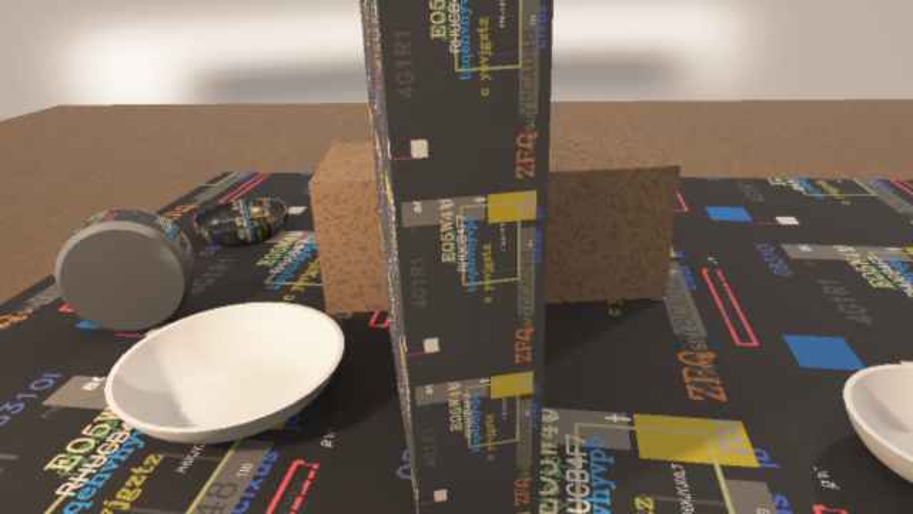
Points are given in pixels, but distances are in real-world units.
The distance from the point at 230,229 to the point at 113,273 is 20 cm.
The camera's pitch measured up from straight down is 66°.
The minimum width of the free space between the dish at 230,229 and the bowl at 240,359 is 17 cm.
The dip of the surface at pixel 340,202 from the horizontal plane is 90°.
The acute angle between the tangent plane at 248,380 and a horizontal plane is 0°.
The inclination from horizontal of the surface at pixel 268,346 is 34°.
